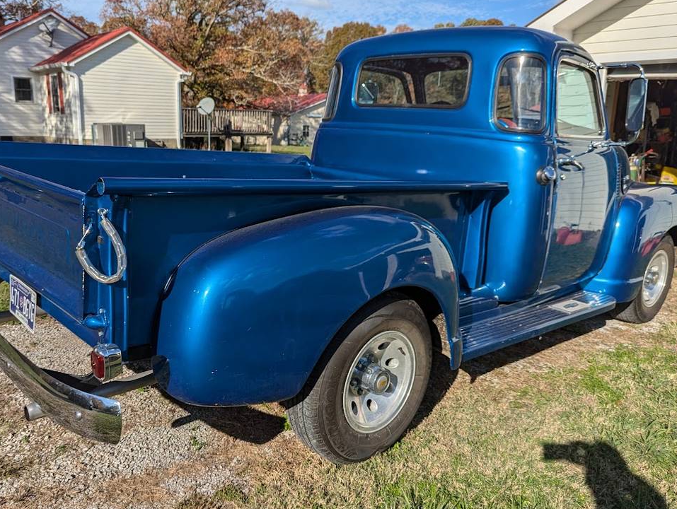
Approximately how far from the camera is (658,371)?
4307 mm

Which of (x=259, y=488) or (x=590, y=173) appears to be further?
(x=590, y=173)

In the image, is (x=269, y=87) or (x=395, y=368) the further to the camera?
(x=269, y=87)

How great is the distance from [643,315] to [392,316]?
3374 millimetres

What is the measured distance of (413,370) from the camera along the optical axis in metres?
3.07

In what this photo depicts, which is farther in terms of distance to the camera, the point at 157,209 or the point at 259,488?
the point at 259,488

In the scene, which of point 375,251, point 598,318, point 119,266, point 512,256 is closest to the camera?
point 119,266

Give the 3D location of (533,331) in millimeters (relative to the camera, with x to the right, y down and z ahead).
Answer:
(1157, 456, 3636)

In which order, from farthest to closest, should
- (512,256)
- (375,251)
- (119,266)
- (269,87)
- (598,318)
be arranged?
1. (269,87)
2. (598,318)
3. (512,256)
4. (375,251)
5. (119,266)

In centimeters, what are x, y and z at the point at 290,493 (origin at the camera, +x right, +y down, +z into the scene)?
(-22, 108, 270)

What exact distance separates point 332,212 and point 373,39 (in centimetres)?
244

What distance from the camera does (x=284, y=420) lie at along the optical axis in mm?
3330

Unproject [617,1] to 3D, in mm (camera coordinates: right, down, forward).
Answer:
(4259, -3886, 9440)

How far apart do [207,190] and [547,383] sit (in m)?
2.79

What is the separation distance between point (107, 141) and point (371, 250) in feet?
60.7

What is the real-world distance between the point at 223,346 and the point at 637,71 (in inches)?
153

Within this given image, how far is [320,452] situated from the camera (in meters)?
2.77

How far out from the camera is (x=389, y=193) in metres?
2.92

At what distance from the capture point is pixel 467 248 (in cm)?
365

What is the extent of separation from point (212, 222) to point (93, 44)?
2101 centimetres

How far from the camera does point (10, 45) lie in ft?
68.8

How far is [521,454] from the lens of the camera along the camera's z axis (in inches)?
124

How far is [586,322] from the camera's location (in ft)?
17.6
